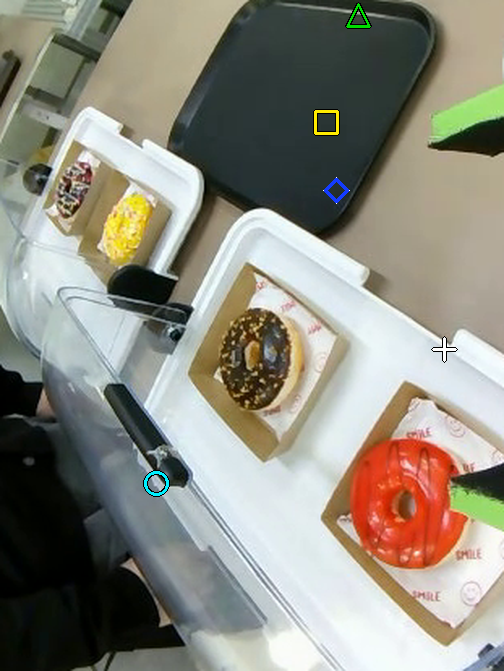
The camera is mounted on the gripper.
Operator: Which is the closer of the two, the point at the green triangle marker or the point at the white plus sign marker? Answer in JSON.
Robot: {"estimate": "point at the white plus sign marker"}
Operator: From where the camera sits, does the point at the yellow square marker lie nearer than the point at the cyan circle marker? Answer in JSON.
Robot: {"estimate": false}
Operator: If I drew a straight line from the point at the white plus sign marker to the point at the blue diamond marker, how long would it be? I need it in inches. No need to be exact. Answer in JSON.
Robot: {"estimate_in": 8}
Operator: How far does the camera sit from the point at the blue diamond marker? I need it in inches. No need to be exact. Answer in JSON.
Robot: {"estimate_in": 21}
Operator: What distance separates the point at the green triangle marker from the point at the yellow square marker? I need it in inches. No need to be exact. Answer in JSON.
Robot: {"estimate_in": 5}
